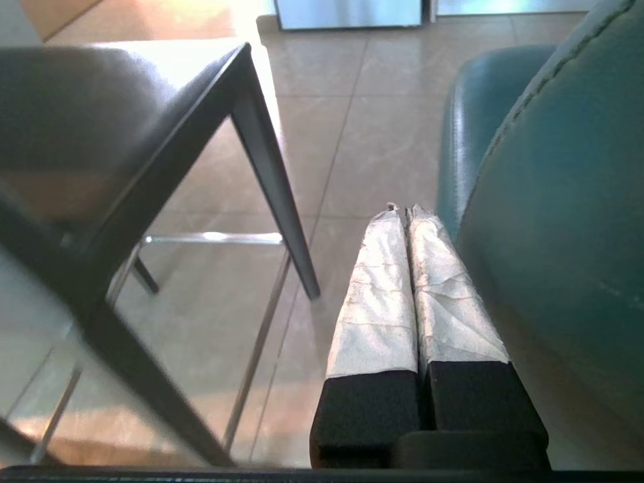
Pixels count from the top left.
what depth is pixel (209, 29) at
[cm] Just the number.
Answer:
218.0
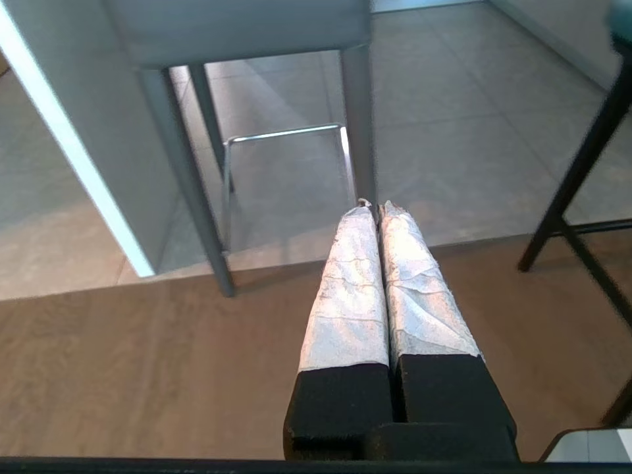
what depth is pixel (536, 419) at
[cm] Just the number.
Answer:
76.0
